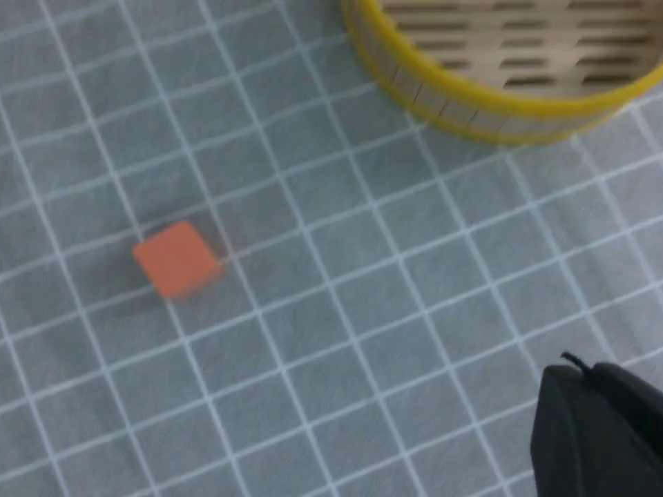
Q: How much distance separates the camera from the spot at pixel column 86, row 340?
[a] 26 cm
[b] 38 cm
A: [b]
Q: how far between the spot at pixel column 485, row 106 and the spot at pixel column 217, row 469
[a] 11 cm
[b] 27 cm
[c] 41 cm
[d] 17 cm
A: [b]
Q: The spot at pixel column 56, row 333 is less than 20 cm from camera, true?
[a] Yes
[b] No
A: [b]
Q: How far is the spot at pixel column 323, row 123 from me, looking through this camera?
[a] 361 cm
[b] 175 cm
[c] 41 cm
[d] 85 cm
A: [c]
Q: What is the direct line distance between the spot at pixel column 465, row 306 and the spot at pixel column 323, row 123?
[a] 34 cm
[b] 15 cm
[c] 23 cm
A: [b]
Q: How far off is the spot at pixel column 465, row 306 from whoever took this picture?
[a] 63 cm
[b] 40 cm
[c] 25 cm
A: [b]
